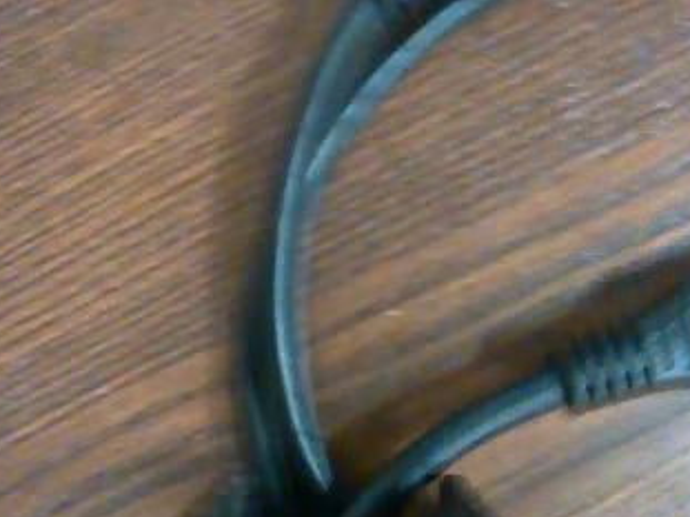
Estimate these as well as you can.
Prompt: Please determine how far apart the surface at x=311, y=300 and the surface at x=362, y=371 are. Answer in a sentence.
Response: The Euclidean distance from the surface at x=311, y=300 to the surface at x=362, y=371 measures 13 millimeters.

Prompt: If I'm looking through this camera, how far away is the surface at x=542, y=444? Answer in a sentence.
Response: Measured from the camera, the surface at x=542, y=444 is 104 millimeters away.

Prompt: What depth does the camera see the surface at x=382, y=56 at? Answer in a sentence.
Response: The surface at x=382, y=56 lies at roughly 112 millimeters from the camera.

Prompt: Along the viewing direction, how far away is the surface at x=231, y=151? Answer in a sentence.
Response: Along the camera's viewing axis, the surface at x=231, y=151 is 115 millimeters out.

Prompt: Measure the surface at x=231, y=151 to the surface at x=646, y=471, straight line. Answer in a sentence.
Response: The 3D distance between the surface at x=231, y=151 and the surface at x=646, y=471 comes to 79 millimeters.

Prompt: how far away is the surface at x=311, y=300 from the camera in this shot
Answer in a sentence.
Response: The distance between the camera and the surface at x=311, y=300 comes out to 110 millimeters.

